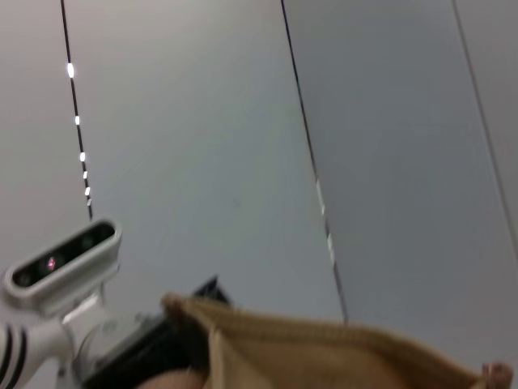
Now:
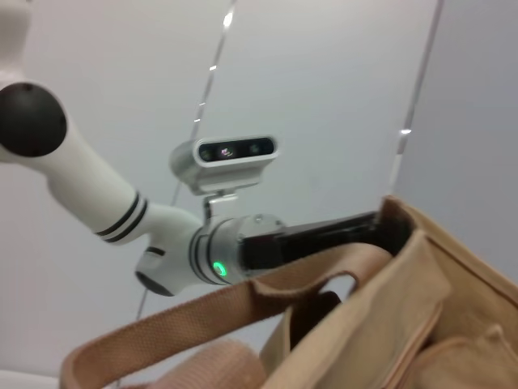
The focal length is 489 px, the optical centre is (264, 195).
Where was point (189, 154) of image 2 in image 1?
[3, 289]
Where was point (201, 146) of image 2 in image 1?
[13, 275]
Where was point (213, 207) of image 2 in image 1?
[70, 326]
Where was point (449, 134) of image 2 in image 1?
[341, 103]
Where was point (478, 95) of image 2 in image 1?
[349, 54]
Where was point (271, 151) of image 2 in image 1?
[110, 234]
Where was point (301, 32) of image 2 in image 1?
[154, 66]
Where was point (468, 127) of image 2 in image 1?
[353, 90]
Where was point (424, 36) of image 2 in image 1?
[279, 17]
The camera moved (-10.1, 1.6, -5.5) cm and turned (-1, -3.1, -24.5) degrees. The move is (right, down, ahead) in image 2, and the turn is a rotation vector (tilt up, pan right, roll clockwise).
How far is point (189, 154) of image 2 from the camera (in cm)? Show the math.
In image 1: (3, 289)
Lens distortion: small
With the camera's turn undone = (3, 289) rotated by (1, 3.1, 24.5) degrees = (23, 170)
Shift in x = 23 − 189 = -166 px
Pixels from centre = 23 − 264 = -241 px
Depth = (focal length × move right − pixels from centre × move ahead) / shift = (489 × (-10.1) − (-241) × (-5.5)) / (-166) = (-4938.9 − 1325.5) / (-166) = -6264.4 / (-166) = 37.7 cm
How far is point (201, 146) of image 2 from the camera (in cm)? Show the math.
In image 1: (13, 275)
Lens distortion: small
With the camera's turn undone = (13, 275) rotated by (1, 3.1, 24.5) degrees = (37, 162)
Shift in x = 37 − 201 = -164 px
Pixels from centre = 37 − 264 = -227 px
Depth = (focal length × move right − pixels from centre × move ahead) / shift = (489 × (-10.1) − (-227) × (-5.5)) / (-164) = (-4938.9 − 1248.5) / (-164) = -6187.4 / (-164) = 37.7 cm
